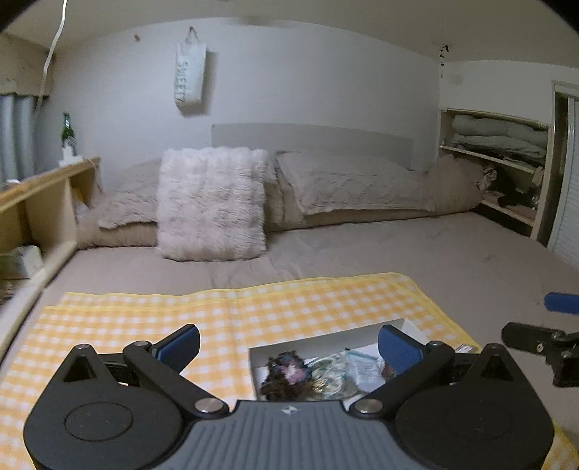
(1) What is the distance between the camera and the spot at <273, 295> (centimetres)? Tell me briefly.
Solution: The spot at <273, 295> lies at roughly 65.2 cm from the camera.
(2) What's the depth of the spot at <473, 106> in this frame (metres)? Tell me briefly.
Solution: The spot at <473, 106> sits 1.118 m from the camera.
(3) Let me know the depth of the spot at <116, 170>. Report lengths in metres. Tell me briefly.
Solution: The range from the camera to the spot at <116, 170> is 1.045 m.
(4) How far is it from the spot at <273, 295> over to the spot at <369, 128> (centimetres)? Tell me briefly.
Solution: From the spot at <273, 295> to the spot at <369, 128> it is 117.1 cm.
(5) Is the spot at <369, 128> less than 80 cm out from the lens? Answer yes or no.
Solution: no
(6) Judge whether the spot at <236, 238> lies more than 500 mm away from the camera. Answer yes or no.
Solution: yes
